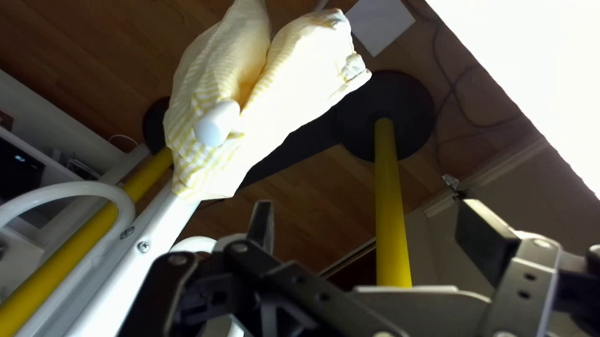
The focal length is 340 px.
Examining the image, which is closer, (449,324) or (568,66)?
(449,324)

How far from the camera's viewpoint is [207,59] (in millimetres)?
304

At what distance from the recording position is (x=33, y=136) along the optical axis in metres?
1.342

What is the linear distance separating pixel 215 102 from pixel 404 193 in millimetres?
1251

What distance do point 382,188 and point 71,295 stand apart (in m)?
0.710

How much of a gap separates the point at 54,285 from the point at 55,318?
2.497 ft

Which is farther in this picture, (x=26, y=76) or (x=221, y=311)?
(x=26, y=76)

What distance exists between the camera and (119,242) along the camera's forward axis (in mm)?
278

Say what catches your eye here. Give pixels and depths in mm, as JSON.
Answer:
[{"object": "yellow post", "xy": [391, 201], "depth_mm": 800}, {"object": "pale yellow checked towel", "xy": [211, 89], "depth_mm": 250}, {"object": "stand", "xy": [146, 248], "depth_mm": 256}]

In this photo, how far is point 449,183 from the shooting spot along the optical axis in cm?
123.6

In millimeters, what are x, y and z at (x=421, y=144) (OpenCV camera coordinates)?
(424, -95, 1231)

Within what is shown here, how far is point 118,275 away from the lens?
0.237m

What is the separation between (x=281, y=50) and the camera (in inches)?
13.46

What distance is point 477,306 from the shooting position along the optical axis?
0.292ft

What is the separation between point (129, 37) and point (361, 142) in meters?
0.920

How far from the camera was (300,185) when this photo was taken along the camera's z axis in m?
1.436

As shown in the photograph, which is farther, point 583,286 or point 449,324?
point 583,286

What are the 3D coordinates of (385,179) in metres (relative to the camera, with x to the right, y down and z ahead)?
(0.211, 0.022, 0.881)
